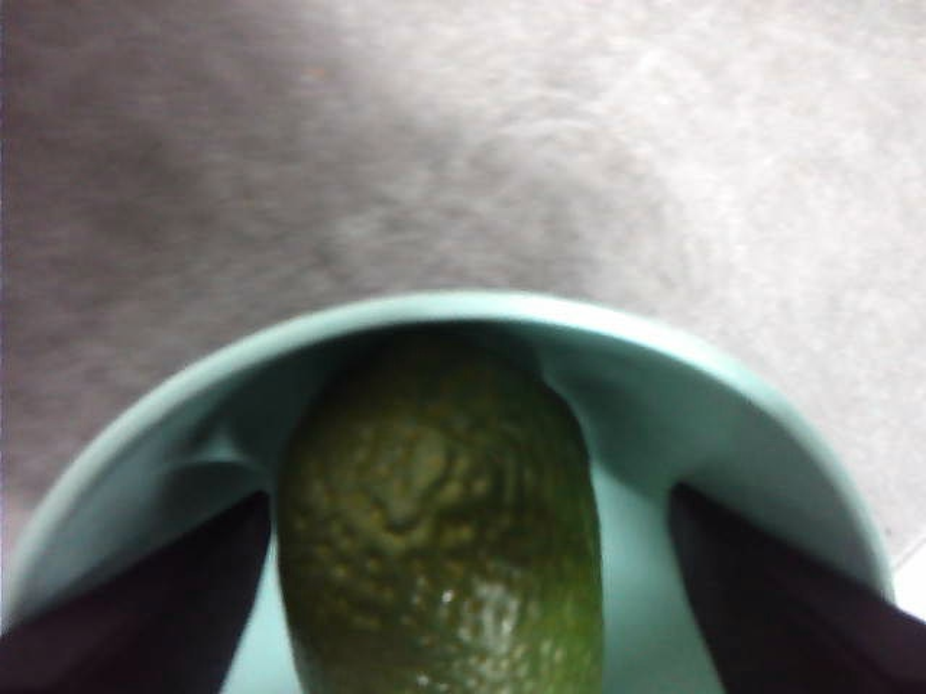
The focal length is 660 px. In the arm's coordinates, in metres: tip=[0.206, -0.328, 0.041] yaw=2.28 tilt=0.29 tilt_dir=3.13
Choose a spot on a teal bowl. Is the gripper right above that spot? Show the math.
Teal bowl: at (670, 411)
Spot straight below the gripper: (479, 505)
Gap right in the image: about 0.034 m
Gap up in the image: about 0.018 m
Image right, in the arm's axes = (cos(yaw), sin(yaw)) = (cos(2.28), sin(2.28)) = (-0.651, 0.759)
Image up, in the arm's axes = (-sin(yaw), cos(yaw)) = (-0.759, -0.651)
Move = gap right * image right + gap up * image up = 0.034 * (-0.651, 0.759) + 0.018 * (-0.759, -0.651) = (-0.036, 0.014) m
Target = tip + move = (0.206, -0.328) + (-0.036, 0.014) = (0.170, -0.314) m
Distance to move = sqrt((-0.036)^2 + 0.014^2) = 0.039 m
Lined up (within 0.02 m)? 0.039 >= 0.02, so no
